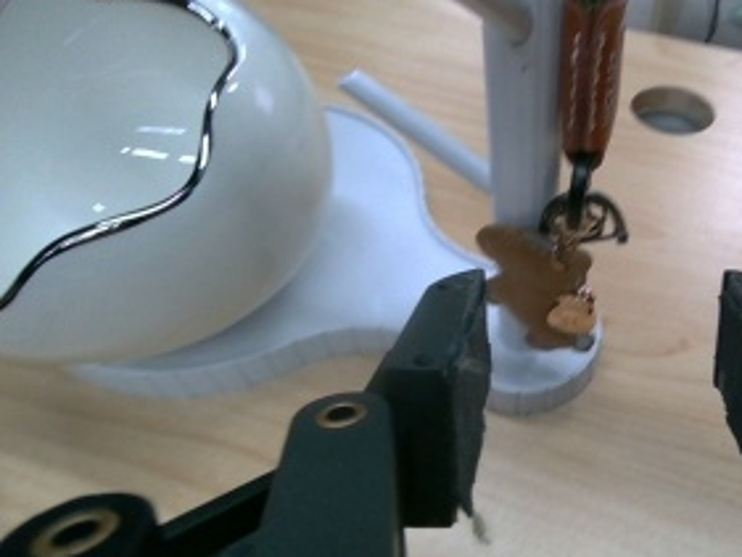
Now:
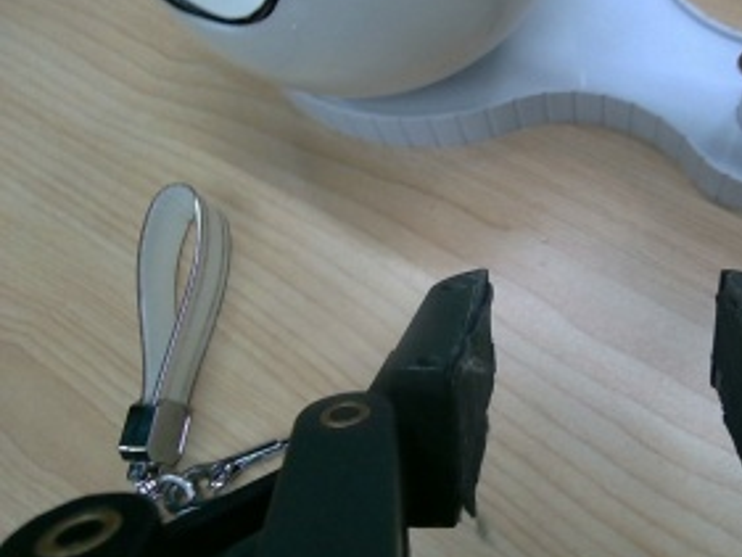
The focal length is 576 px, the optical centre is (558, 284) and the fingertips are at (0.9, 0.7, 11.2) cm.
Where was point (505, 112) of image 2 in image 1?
[287, 352]
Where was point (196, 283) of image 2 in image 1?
out of view
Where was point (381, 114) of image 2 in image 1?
[158, 370]
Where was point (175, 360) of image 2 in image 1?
out of view
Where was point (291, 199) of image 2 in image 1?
[48, 471]
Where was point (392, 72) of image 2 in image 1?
[165, 329]
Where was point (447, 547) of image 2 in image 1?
out of view
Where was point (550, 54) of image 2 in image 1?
[328, 296]
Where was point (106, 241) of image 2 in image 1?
out of view
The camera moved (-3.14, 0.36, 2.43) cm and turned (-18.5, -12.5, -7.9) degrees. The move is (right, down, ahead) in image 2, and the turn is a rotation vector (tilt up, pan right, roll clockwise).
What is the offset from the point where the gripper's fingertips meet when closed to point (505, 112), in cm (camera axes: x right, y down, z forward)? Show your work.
Match in image 1: (287, 352)
Lens distortion: small
Corrected for the turn = (287, 352) rotated by (18.5, 12.5, 7.9) degrees = (431, 138)
Parallax in x = 431 - 505 = -74 px
Pixels from centre = 431 - 558 = -127 px
Depth = (focal length · move right - pixels from centre · move ahead) / parallax = (576 · (-3.14) - (-127) · 2.43) / (-74) = (-1808.64 - (-308.61)) / (-74) = -1500.03 / (-74) = 20.3 cm
Right of the camera = (x - centre x) · depth / focal length = (505 - 558) · 20.3 / 576 = -1.9 cm
Down from the camera = (y - centre y) · depth / focal length = (112 - 284) · 20.3 / 576 = -6.1 cm
Offset = (right, down, depth) - fingertips = (-1.9, -6.1, 20.3) - (0.9, 0.7, 11.2) = (-2.8, -6.8, 9.1) cm
Between the fingers? no
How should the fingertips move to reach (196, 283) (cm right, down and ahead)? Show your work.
Match in image 1: out of view, so can't triangulate
Depth ≈ 18.8 cm
Right of the camera = (x - centre x) · depth / focal length = (196 - 558) · 18.8 / 576 = -11.8 cm
Down from the camera = (y - centre y) · depth / focal length = (283 - 284) · 18.8 / 576 = 0.0 cm
Offset = (right, down, depth) - fingertips = (-11.8, 0.0, 18.8) - (0.9, 0.7, 11.2) = (-12.7, -0.7, 7.6) cm
Between the fingers? no
